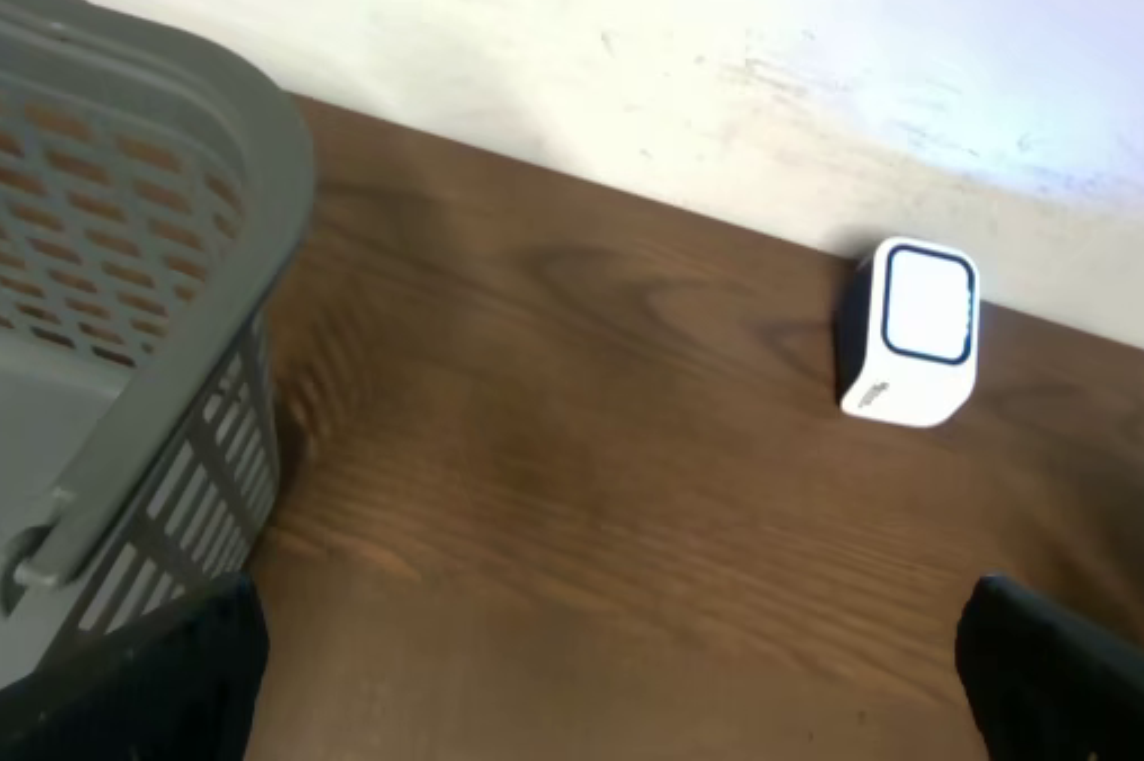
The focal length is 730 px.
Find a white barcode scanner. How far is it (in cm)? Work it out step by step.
Position in the image: (908, 309)
Opposite edges: (902, 423), (911, 239)
Span in the image = √((911 - 902)² + (423 - 239)²) = 184 px
Physical span ≈ 14.0 cm
Depth = focal length × physical span / span in the image = 730 × 14.0 / 184 = 55.5 cm
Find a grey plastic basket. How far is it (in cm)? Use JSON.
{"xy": [97, 149], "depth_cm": 30.4}
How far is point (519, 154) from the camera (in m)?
0.627
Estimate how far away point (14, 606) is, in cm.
19.4
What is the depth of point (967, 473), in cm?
56.5
